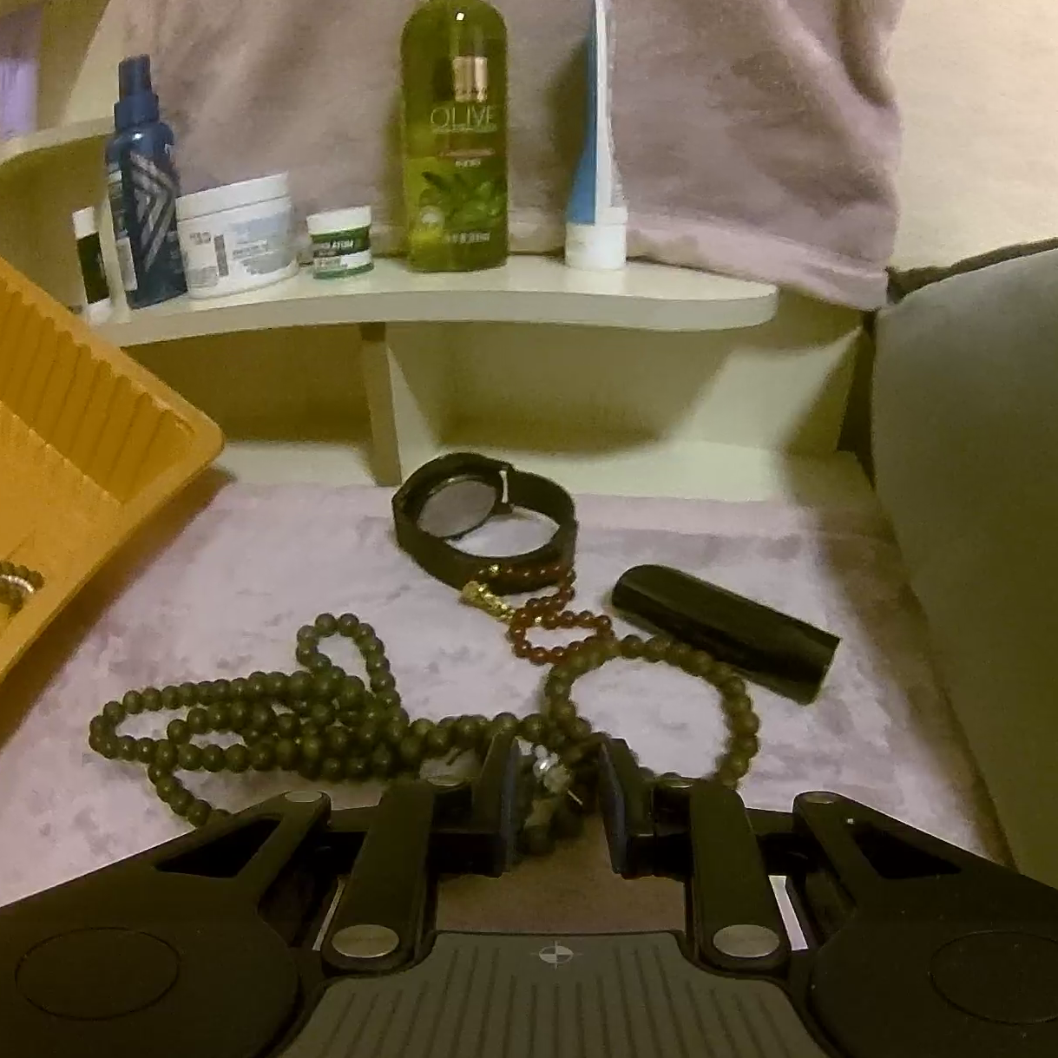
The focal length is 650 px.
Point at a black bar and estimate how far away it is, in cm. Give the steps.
Position in the image: (725, 632)
Edges: (709, 654), (737, 594)
Size in the image = sqrt((737 - 709)^2 + (654 - 594)^2) = 66 px
Real size: about 2.2 cm
Distance = focal length * real size / size in the image = 650 * 2.2 / 66 = 21.7 cm
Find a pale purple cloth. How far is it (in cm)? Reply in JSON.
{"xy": [295, 588], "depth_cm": 24.3}
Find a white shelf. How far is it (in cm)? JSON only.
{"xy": [469, 297], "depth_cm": 23.9}
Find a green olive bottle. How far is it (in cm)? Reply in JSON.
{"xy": [457, 129], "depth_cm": 22.4}
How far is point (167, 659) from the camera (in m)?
0.210
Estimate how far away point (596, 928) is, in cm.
14.2
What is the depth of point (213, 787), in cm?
16.9
